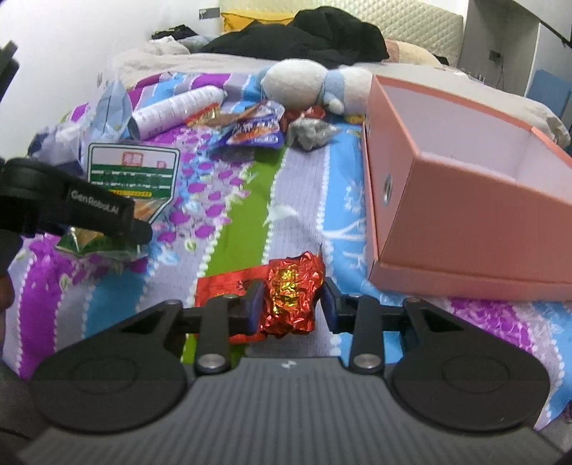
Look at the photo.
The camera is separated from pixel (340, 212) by 0.280 meters.
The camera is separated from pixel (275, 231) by 0.252 meters.
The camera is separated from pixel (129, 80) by 0.611 meters.
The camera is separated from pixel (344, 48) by 0.784 meters.
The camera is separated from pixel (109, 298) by 0.175 meters.
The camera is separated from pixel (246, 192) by 0.294 meters.
